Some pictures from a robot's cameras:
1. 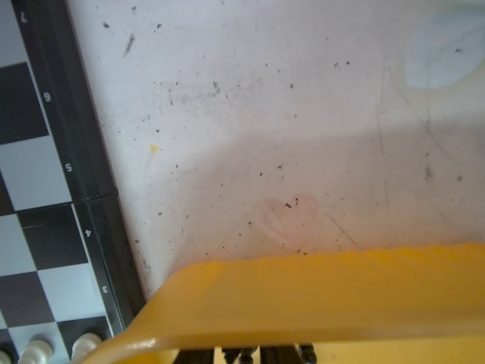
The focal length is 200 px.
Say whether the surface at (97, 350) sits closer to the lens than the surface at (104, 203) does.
yes
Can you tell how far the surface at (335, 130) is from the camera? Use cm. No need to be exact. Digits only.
11
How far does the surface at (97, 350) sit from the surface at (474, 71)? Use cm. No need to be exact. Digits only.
20
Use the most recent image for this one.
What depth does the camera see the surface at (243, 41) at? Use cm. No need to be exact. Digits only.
11
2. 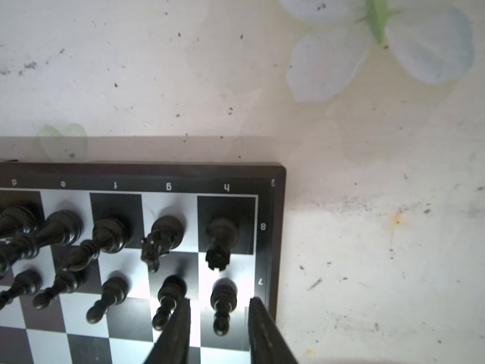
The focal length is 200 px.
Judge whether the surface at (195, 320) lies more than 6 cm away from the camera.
yes
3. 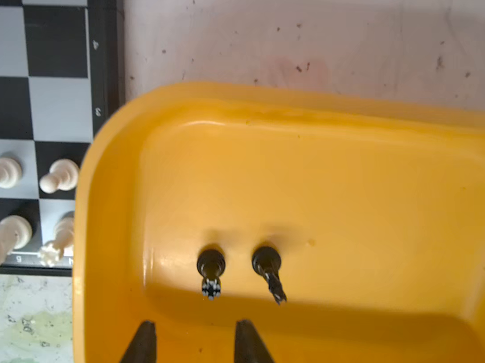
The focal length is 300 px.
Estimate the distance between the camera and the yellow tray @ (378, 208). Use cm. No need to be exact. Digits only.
20
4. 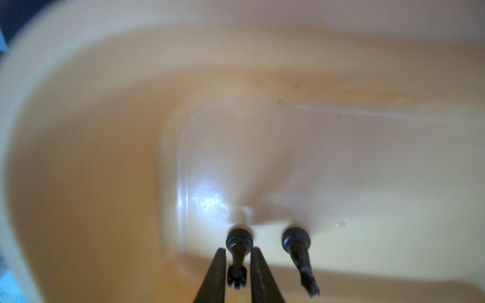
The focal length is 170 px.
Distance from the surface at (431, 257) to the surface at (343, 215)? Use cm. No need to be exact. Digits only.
7
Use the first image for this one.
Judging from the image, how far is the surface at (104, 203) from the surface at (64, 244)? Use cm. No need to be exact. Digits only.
3
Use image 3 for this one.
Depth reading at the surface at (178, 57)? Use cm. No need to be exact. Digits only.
16
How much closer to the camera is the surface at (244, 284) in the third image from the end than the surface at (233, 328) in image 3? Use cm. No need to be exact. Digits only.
9
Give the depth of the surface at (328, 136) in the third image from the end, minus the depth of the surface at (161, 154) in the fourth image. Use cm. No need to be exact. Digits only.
3
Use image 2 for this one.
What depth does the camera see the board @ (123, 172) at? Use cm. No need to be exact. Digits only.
11
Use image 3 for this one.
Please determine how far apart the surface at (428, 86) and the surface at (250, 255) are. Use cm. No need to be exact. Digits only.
14
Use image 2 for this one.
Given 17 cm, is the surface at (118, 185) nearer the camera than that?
yes
